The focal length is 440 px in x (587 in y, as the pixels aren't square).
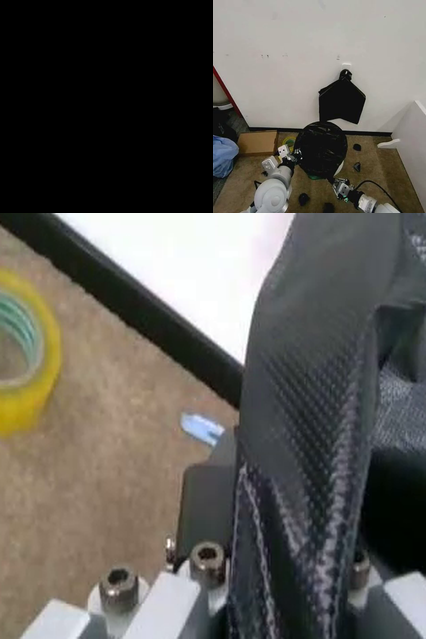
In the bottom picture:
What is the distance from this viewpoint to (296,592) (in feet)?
0.277

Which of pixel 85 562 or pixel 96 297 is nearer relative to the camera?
pixel 85 562

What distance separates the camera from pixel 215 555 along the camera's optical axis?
3.86 inches

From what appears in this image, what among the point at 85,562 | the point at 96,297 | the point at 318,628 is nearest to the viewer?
the point at 318,628

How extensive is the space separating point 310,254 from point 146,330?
0.456m

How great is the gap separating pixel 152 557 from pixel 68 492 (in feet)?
0.328

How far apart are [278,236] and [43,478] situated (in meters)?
0.297

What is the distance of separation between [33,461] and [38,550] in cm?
7.1

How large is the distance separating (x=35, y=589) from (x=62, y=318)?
236mm

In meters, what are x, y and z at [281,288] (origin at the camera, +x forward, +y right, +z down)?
(0.111, 0.017, -0.026)

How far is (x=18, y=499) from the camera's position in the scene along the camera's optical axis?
41.7 cm

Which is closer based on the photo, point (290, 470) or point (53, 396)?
point (290, 470)

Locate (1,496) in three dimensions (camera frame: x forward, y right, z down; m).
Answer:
(0.411, -0.198, 0.050)

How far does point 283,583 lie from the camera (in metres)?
0.086

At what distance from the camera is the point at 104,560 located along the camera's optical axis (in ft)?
1.427

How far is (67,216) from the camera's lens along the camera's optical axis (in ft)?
1.605

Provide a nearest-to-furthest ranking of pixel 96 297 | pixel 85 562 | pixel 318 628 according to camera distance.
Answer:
pixel 318 628, pixel 85 562, pixel 96 297

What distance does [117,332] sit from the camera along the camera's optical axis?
0.541 m

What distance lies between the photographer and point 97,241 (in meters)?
0.501

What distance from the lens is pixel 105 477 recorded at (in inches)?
18.59

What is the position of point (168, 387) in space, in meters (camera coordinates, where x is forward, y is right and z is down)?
(0.553, -0.055, -0.035)

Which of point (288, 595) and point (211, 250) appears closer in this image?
point (288, 595)

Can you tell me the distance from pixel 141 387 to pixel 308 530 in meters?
0.463
